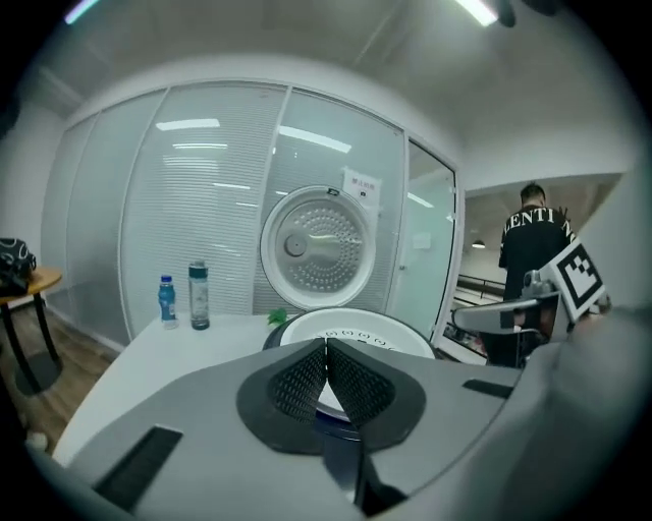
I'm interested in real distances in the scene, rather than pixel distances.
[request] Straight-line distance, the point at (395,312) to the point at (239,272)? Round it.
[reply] 201 cm.
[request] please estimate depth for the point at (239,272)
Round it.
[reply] 90 cm.
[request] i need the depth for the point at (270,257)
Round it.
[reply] 27 cm.
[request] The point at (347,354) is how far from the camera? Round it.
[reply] 8 cm.
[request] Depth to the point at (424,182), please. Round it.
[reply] 137 cm.
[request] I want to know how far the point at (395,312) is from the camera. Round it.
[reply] 202 cm.
